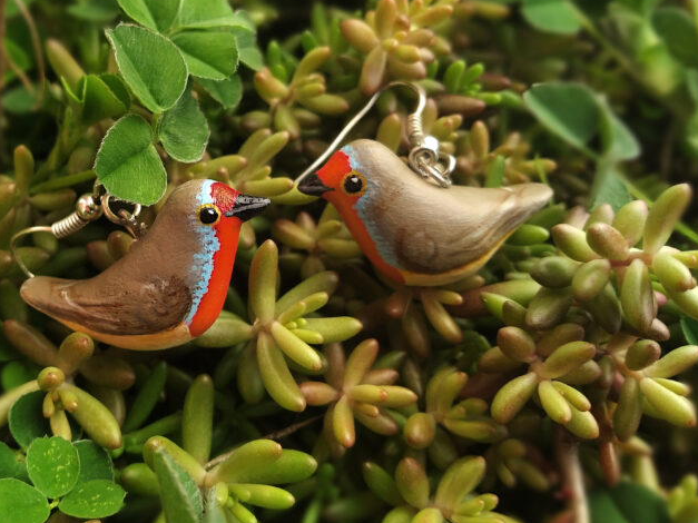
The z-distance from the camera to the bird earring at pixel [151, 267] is 11 centimeters.
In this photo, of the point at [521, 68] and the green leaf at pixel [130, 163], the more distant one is the point at [521, 68].
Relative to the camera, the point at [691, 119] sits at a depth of 15 centimeters.
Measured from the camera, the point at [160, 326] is 11 centimeters away.
